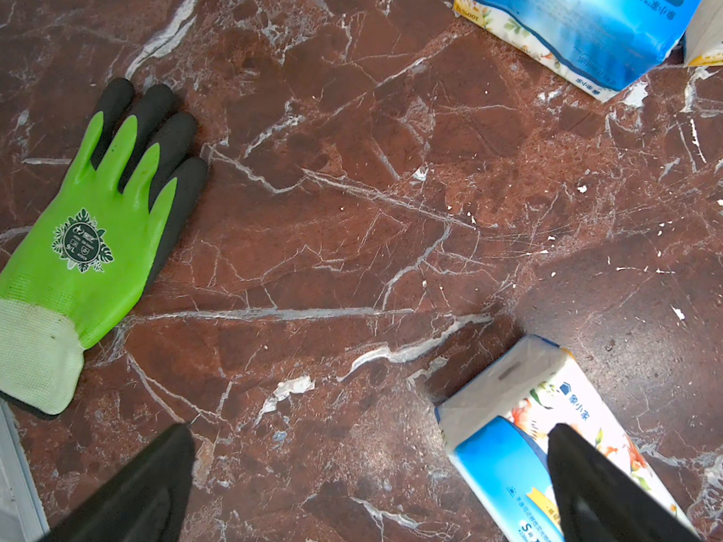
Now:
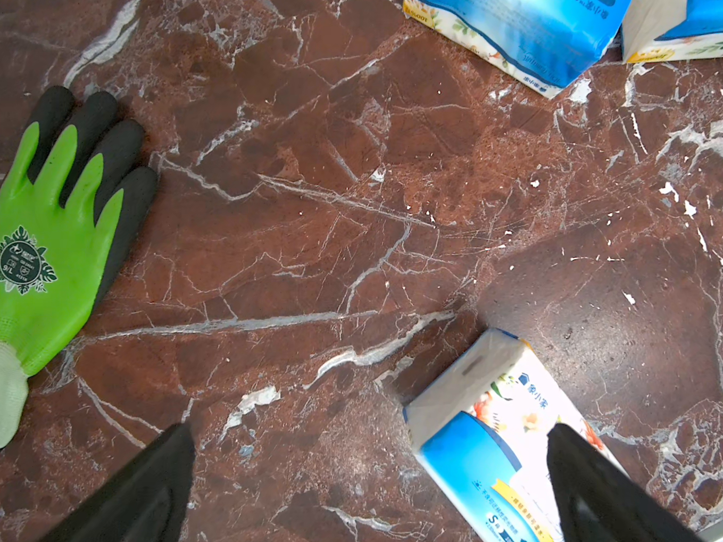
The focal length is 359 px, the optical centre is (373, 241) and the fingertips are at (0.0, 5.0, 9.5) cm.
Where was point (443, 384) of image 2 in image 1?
[477, 387]
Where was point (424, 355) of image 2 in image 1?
[459, 356]
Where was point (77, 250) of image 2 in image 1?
[133, 234]
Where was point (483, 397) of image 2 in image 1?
[521, 403]
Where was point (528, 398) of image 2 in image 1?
[568, 408]
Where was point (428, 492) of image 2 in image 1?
[455, 494]
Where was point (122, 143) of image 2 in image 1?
[176, 134]
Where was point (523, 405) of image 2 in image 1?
[564, 414]
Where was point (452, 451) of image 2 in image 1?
[487, 455]
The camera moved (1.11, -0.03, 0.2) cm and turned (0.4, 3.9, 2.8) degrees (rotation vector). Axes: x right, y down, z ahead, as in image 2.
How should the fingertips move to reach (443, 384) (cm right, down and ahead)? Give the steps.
Match in image 1: (477, 387)
Lens distortion: small
Without the rotation = (477, 387) rotated by (-0.4, -3.9, -2.8) degrees = (458, 383)
Parallax in x = 458 - 443 = 15 px
Pixels from centre = 458 - 373 = 85 px
Depth = (focal length * move right - pixels from centre * move ahead) / parallax = (359 * 1.11 - 85 * 0.2) / 15 = (398.49 - 17) / 15 = 381.49 / 15 = 25.4 cm
Right of the camera ~ 5.0 cm
Down from the camera ~ 9.5 cm
Offset = (right, down, depth) - fingertips = (5.0, 9.5, 25.4) - (0.0, 5.0, 9.5) = (5.0, 4.5, 15.9) cm
Between the fingers? no
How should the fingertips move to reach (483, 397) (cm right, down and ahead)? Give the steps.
Match in image 1: (521, 403)
Lens distortion: small
Without the rotation = (521, 403) rotated by (-0.4, -3.9, -2.8) degrees = (501, 395)
Parallax in x = 501 - 483 = 18 px
Pixels from centre = 501 - 373 = 128 px
Depth = (focal length * move right - pixels from centre * move ahead) / parallax = (359 * 1.11 - 128 * 0.2) / 18 = (398.49 - 25.6) / 18 = 372.89 / 18 = 20.7 cm
Right of the camera ~ 6.3 cm
Down from the camera ~ 8.4 cm
Offset = (right, down, depth) - fingertips = (6.3, 8.4, 20.7) - (0.0, 5.0, 9.5) = (6.3, 3.4, 11.2) cm
Between the fingers? no
